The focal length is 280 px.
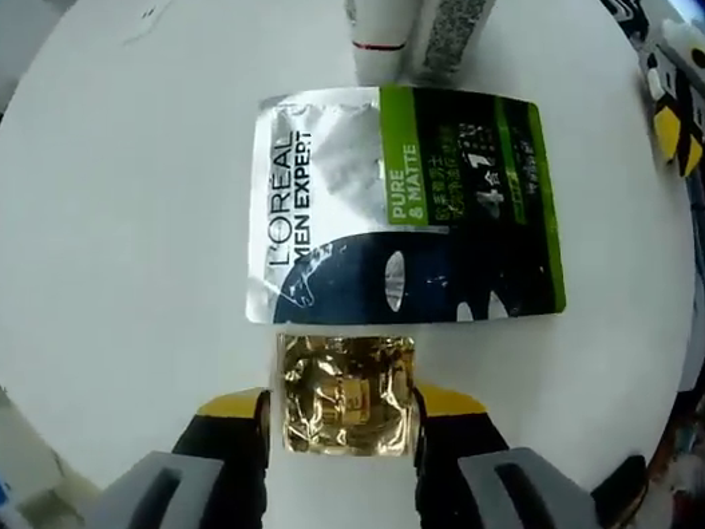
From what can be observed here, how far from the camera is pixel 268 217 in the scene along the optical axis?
12.8 centimetres

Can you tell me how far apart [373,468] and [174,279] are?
0.143 meters

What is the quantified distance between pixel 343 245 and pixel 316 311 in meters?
0.031

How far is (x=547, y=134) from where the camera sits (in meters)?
0.128

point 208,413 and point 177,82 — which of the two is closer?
point 208,413

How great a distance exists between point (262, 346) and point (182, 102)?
15.5 cm

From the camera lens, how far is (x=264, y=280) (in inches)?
4.95

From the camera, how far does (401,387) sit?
0.399 feet

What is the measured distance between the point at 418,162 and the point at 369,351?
8.9cm

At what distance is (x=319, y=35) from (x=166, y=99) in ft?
0.354

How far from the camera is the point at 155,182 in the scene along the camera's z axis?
13.0 cm

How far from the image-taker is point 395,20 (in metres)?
0.080

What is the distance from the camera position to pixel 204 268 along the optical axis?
12.7 centimetres

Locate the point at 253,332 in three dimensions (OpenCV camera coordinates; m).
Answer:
(-0.046, 0.032, 0.125)

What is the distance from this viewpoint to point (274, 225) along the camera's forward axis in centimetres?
12.7

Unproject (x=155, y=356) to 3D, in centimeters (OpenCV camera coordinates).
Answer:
(-10.9, 5.3, 12.5)

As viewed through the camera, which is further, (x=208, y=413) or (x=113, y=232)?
(x=113, y=232)

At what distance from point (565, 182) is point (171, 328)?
0.768 ft

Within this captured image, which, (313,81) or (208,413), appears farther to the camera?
(313,81)

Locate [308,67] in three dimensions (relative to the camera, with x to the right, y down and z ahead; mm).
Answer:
(-24, -112, 132)

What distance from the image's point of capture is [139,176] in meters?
0.131
